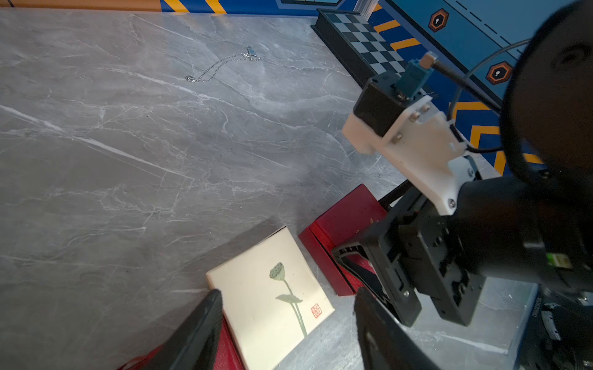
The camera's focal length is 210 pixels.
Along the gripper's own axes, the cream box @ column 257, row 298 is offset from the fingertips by 29 millimeters left, 80 millimeters down and 57 millimeters forward.
